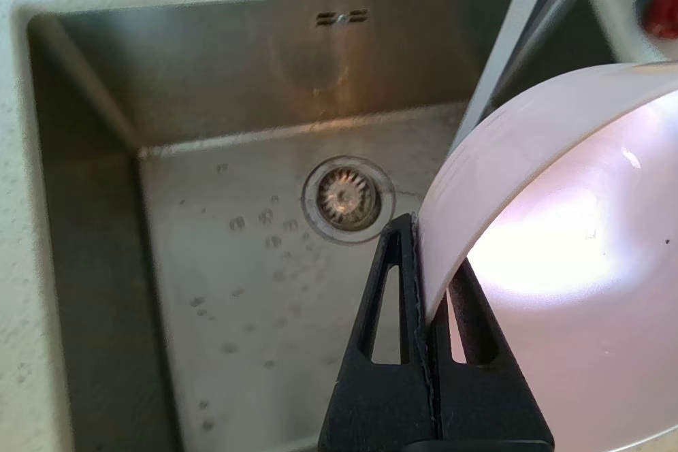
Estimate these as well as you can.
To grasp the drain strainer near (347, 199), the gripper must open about 11.7 centimetres.
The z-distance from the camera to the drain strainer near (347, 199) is 56.5 centimetres.
